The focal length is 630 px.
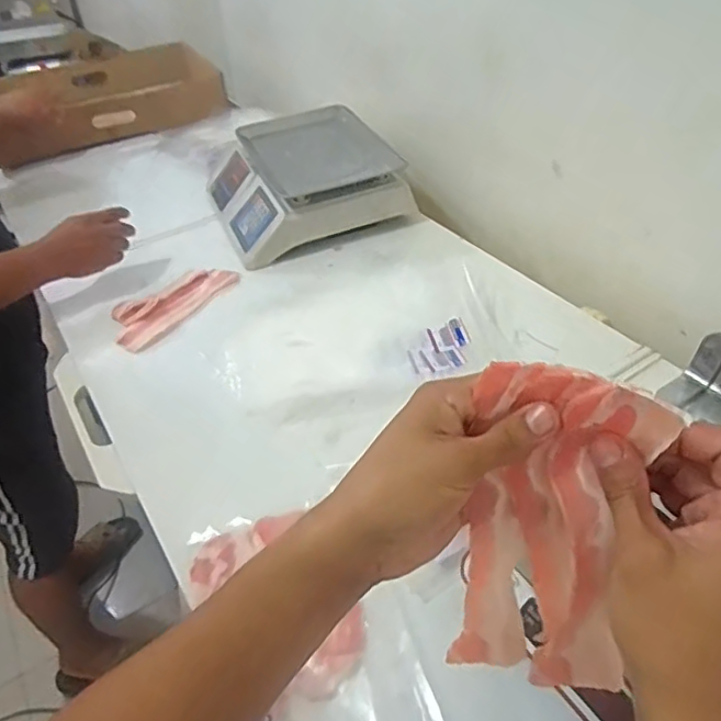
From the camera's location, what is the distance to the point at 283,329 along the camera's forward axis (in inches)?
35.66

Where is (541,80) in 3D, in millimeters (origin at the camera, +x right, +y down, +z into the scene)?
(272, -421, 934)

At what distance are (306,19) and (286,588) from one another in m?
1.954

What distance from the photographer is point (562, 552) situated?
1.152 feet

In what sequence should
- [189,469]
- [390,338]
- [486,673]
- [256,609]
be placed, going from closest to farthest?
1. [256,609]
2. [486,673]
3. [189,469]
4. [390,338]

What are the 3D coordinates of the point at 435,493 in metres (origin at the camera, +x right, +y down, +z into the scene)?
(0.038, 0.068, 0.324)

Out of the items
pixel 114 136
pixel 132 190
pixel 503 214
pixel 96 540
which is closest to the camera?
pixel 503 214

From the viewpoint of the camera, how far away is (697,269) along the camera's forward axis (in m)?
0.806

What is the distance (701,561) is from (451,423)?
0.133m

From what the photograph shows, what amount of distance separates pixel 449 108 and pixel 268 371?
0.563m

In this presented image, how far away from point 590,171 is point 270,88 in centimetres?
135.9

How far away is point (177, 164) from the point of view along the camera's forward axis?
1428 millimetres

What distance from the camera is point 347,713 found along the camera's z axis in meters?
0.542

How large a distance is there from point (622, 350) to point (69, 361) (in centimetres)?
79.8

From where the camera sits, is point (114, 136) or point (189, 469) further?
point (114, 136)

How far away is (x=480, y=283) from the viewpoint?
974 millimetres

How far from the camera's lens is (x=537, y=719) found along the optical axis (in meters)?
0.576

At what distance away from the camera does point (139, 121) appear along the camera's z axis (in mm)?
1791

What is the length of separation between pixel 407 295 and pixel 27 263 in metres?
0.610

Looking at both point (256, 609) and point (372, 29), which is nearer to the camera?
point (256, 609)

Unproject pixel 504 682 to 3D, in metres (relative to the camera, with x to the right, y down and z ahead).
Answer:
(0.134, 0.300, 0.599)

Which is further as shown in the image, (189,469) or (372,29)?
(372,29)

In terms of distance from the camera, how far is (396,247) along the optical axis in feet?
3.549
